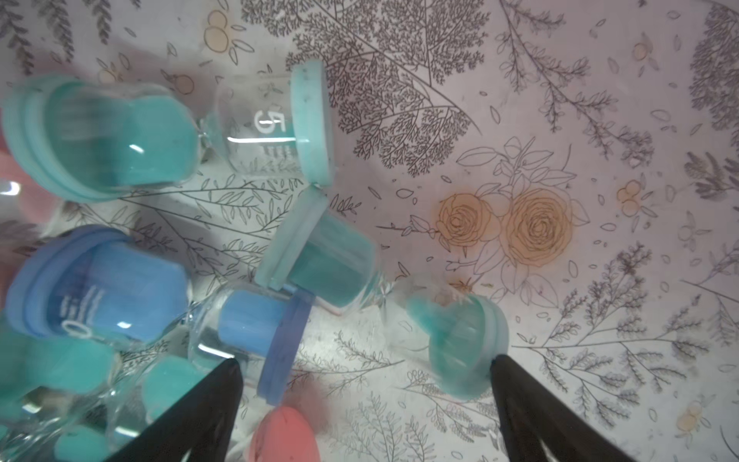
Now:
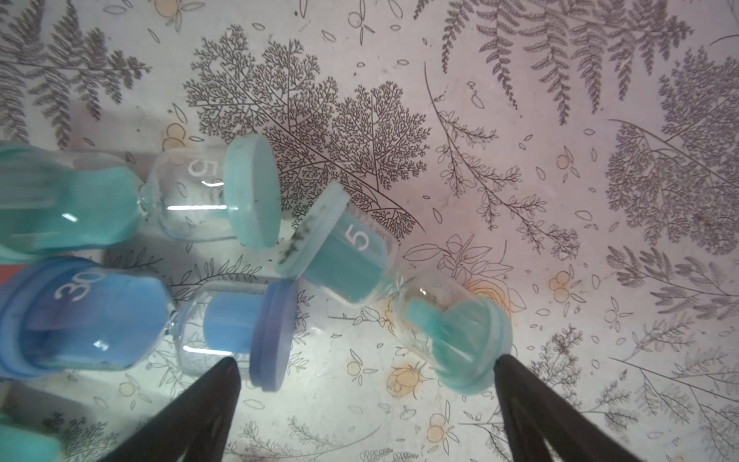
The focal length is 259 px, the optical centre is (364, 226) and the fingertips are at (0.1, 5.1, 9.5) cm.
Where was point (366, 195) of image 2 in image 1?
[417, 91]
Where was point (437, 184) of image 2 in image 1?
[495, 78]
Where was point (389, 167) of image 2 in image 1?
[443, 59]
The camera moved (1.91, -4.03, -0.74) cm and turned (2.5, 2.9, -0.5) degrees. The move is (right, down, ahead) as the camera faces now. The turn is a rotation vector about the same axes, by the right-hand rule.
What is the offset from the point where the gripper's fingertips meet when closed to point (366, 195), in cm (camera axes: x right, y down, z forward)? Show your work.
Match in image 1: (417, 91)
Lens distortion: small
Without the rotation = (417, 91) rotated by (-2.5, -2.9, 0.5) degrees = (404, 107)
Shift in y = 107 - 195 = -88 px
Pixels from centre = 107 - 226 = -119 px
Depth = (focal length * move down - pixels from centre * move ahead) / shift = (259 * (-4.03) - (-119) * (-0.74)) / (-88) = (-1043.77 - 88.06) / (-88) = -1131.83 / (-88) = 12.9 cm
Right of the camera = (x - centre x) * depth / focal length = (366 - 364) * 12.9 / 259 = 0.1 cm
Down from the camera = (y - centre y) * depth / focal length = (195 - 226) * 12.9 / 259 = -1.5 cm
From the fingertips = (right, down, depth) - fingertips = (0.1, -1.5, 12.9) - (0.1, 5.1, 9.5) = (0.0, -6.6, 3.4) cm
Between the fingers? no
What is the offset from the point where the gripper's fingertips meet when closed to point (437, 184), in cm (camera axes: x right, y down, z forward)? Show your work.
Match in image 1: (495, 78)
Lens distortion: small
Without the rotation = (495, 78) rotated by (-2.5, -2.9, 0.5) degrees = (477, 97)
Shift in y = 97 - 184 = -87 px
Pixels from centre = 97 - 226 = -129 px
Depth = (focal length * move down - pixels from centre * move ahead) / shift = (259 * (-4.03) - (-129) * (-0.74)) / (-87) = (-1043.77 - 95.46) / (-87) = -1139.23 / (-87) = 13.1 cm
Right of the camera = (x - centre x) * depth / focal length = (437 - 364) * 13.1 / 259 = 3.7 cm
Down from the camera = (y - centre y) * depth / focal length = (184 - 226) * 13.1 / 259 = -2.1 cm
From the fingertips = (right, down, depth) - fingertips = (3.7, -2.1, 13.1) - (0.1, 5.1, 9.5) = (3.6, -7.2, 3.6) cm
Between the fingers? no
